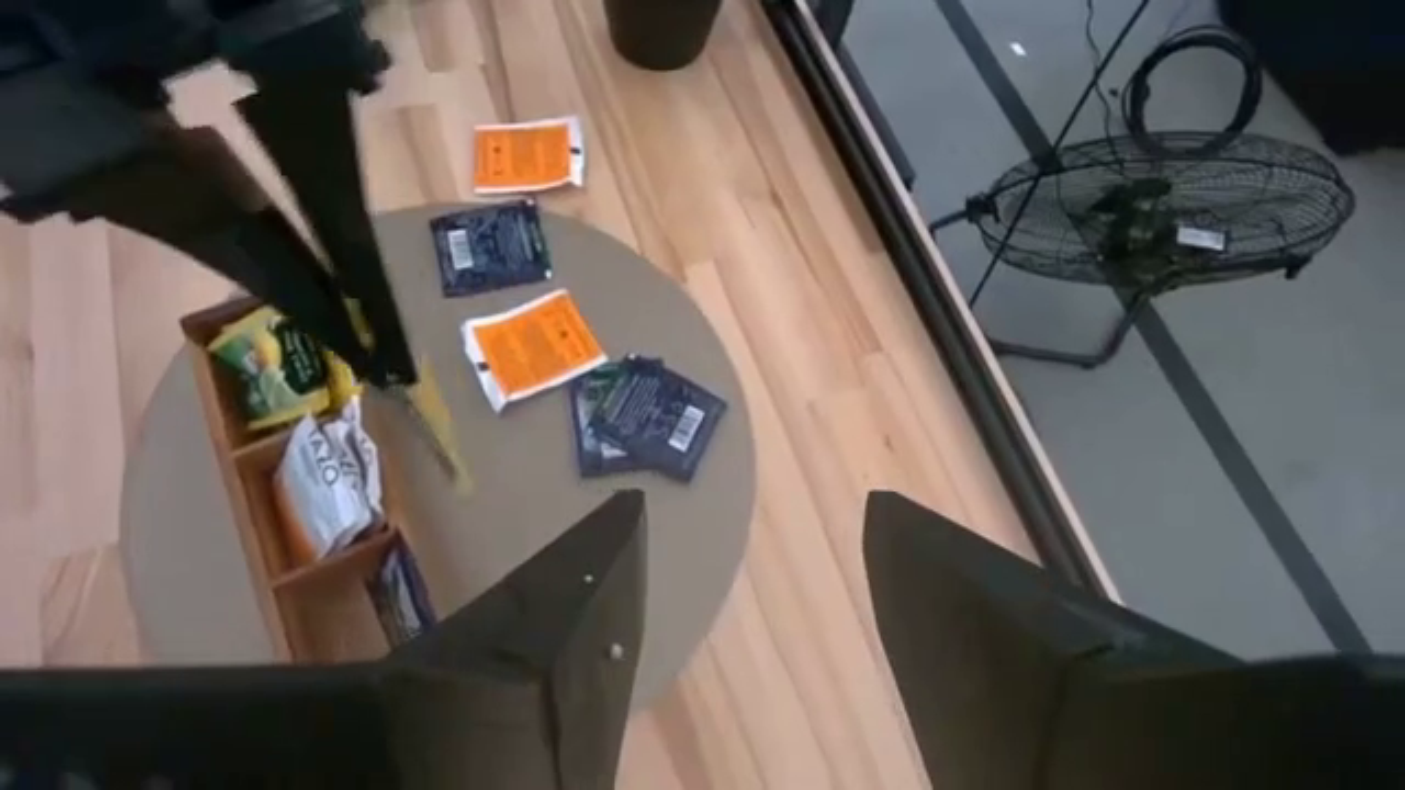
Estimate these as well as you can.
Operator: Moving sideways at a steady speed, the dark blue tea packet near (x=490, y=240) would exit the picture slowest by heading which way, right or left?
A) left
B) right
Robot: B
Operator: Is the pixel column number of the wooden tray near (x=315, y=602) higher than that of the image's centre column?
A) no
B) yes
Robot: A
